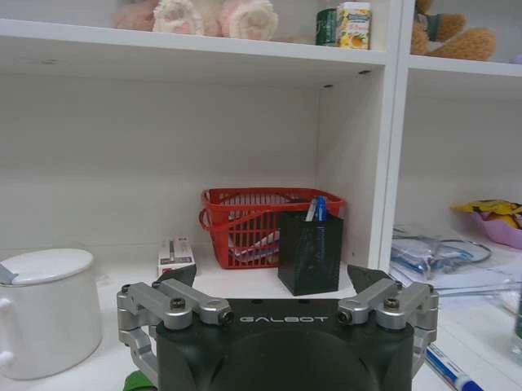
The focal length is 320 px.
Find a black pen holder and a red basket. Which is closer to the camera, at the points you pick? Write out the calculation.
Black pen holder: at (310, 253), depth ≈ 45.0 cm
Red basket: at (252, 224), depth ≈ 51.7 cm
Comparison: 45.0 < 51.7
Answer: black pen holder
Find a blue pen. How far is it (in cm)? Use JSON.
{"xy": [447, 371], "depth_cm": 29.4}
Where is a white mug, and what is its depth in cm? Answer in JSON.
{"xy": [46, 309], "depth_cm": 27.9}
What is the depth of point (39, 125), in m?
0.585
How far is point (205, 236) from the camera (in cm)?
67.3
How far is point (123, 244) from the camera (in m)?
0.648
